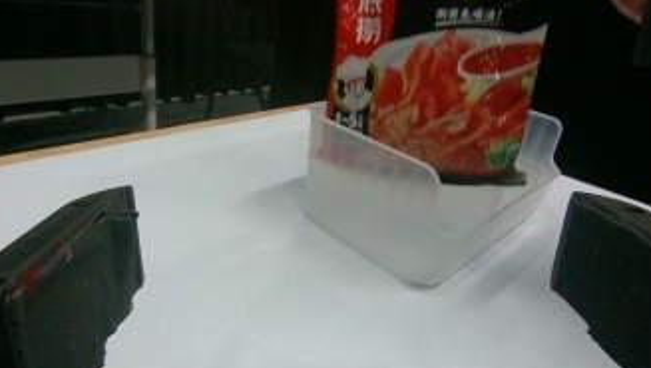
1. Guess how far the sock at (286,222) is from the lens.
Not in view
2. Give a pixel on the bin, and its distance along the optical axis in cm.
(383,215), 30.0 centimeters
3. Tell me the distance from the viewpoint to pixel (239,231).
Roughly 33.3 centimeters
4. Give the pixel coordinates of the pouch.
(440,80)
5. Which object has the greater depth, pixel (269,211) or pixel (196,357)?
Pixel (269,211)
